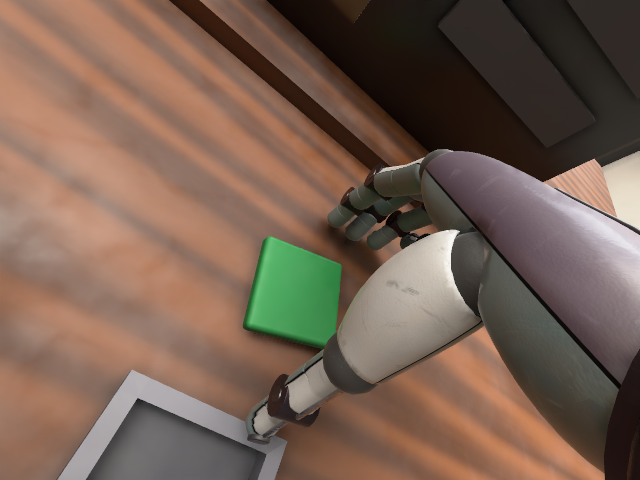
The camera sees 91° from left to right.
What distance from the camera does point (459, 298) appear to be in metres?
0.077

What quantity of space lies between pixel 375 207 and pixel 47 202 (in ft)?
0.581

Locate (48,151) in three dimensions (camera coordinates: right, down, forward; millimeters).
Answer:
(-133, -43, 154)

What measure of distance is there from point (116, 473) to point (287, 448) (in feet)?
0.252

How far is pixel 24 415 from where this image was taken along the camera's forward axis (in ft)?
0.386

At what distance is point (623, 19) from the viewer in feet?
0.645

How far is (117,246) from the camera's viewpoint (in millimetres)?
155

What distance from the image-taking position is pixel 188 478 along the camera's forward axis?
135mm

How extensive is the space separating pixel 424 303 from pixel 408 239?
0.456 feet

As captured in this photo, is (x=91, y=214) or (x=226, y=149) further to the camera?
(x=226, y=149)

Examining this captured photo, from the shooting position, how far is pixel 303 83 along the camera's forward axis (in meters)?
0.253

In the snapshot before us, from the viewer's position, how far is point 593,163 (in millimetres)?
832

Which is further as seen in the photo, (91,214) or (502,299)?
(91,214)

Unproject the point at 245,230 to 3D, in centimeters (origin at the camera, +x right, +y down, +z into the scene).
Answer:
(-4.7, -0.6, 19.6)

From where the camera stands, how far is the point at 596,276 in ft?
0.178

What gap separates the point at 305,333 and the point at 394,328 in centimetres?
10.4

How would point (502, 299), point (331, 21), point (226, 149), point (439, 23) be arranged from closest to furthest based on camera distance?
point (502, 299), point (226, 149), point (439, 23), point (331, 21)

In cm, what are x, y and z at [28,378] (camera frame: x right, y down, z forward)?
(-11.3, 5.4, 12.2)

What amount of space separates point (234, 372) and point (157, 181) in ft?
0.373

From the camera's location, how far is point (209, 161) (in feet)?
0.658

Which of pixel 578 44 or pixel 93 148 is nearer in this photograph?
pixel 93 148

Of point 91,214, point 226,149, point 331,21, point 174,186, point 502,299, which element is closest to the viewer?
point 502,299

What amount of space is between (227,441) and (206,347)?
0.146 feet
